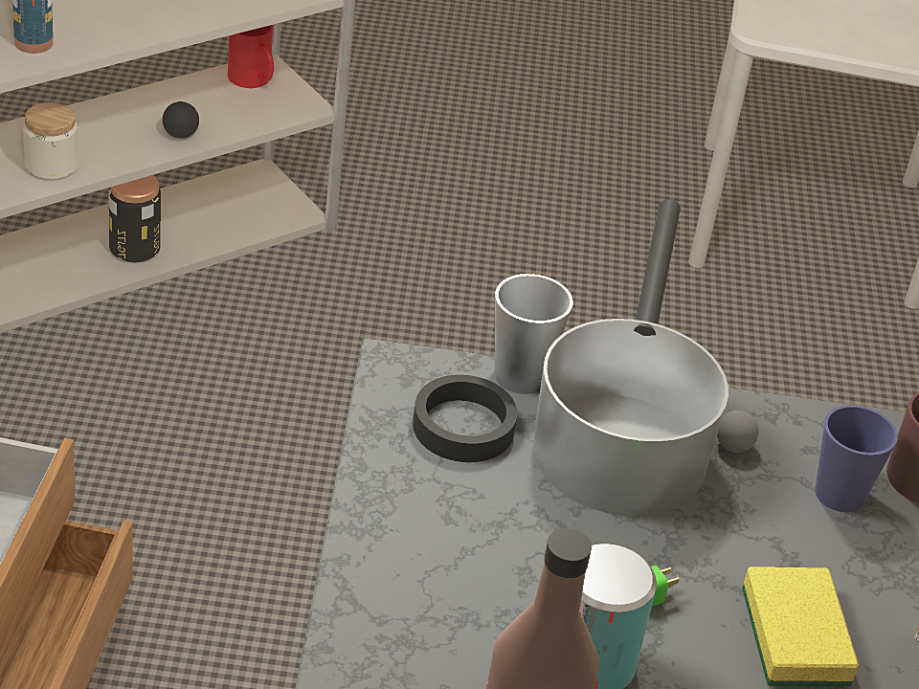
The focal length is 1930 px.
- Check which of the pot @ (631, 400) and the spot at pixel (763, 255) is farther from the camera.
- My answer is the spot at pixel (763, 255).
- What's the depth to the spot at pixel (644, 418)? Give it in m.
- It's roughly 1.85 m from the lens.
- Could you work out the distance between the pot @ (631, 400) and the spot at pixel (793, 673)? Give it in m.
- Roughly 0.36 m.
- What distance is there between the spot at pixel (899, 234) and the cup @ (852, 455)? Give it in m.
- I get 1.86 m.
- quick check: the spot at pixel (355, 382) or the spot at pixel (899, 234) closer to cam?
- The spot at pixel (355, 382) is nearer the lens.
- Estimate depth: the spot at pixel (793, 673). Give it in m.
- The camera is 1.61 m from the spot at pixel (793, 673).
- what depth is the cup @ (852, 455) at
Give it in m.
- The camera is 1.73 m from the cup @ (852, 455).
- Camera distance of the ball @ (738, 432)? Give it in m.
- About 1.81 m from the camera.
